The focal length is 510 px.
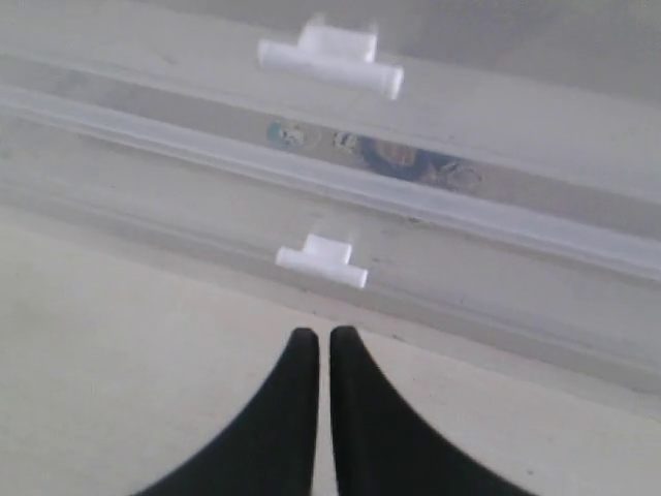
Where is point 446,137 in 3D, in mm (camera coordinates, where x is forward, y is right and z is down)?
(123, 29, -22)

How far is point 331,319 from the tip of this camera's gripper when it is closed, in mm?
69

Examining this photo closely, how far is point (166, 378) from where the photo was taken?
176mm

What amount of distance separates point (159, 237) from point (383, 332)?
3.86 inches

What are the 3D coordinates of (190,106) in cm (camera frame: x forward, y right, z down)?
(13.9, -3.8, -3.3)

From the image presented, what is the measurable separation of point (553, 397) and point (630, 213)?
0.261 ft

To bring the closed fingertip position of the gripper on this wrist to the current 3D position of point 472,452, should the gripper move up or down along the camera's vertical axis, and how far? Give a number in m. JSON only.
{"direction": "down", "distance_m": 0.039}

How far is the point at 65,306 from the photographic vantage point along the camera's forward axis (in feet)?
0.629

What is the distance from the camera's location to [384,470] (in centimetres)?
6.5

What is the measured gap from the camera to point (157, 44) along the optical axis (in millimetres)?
132

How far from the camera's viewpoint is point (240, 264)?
20.1cm

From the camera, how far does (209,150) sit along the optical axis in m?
0.141

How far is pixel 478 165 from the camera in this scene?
12.5 cm

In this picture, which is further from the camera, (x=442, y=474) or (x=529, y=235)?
(x=529, y=235)

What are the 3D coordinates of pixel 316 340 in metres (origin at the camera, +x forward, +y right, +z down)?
(0.109, -0.003, 0.024)

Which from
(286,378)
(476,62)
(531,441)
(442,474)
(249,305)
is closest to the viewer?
(442,474)

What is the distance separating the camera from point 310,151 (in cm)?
13.8

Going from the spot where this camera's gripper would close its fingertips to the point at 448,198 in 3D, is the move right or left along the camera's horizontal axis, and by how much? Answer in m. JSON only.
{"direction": "right", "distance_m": 0.031}

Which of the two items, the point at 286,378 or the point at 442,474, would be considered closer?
the point at 442,474

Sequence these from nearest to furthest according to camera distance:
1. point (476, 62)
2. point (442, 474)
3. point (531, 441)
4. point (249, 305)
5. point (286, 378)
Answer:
point (442, 474) → point (286, 378) → point (476, 62) → point (531, 441) → point (249, 305)

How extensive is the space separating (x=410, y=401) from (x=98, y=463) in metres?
0.101

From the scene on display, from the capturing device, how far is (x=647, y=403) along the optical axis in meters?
0.173

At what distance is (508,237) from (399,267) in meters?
0.064

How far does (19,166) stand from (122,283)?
0.249ft

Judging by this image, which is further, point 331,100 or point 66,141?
point 66,141

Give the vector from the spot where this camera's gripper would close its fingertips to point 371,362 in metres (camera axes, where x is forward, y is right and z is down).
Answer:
(-0.022, 0.009, -0.006)
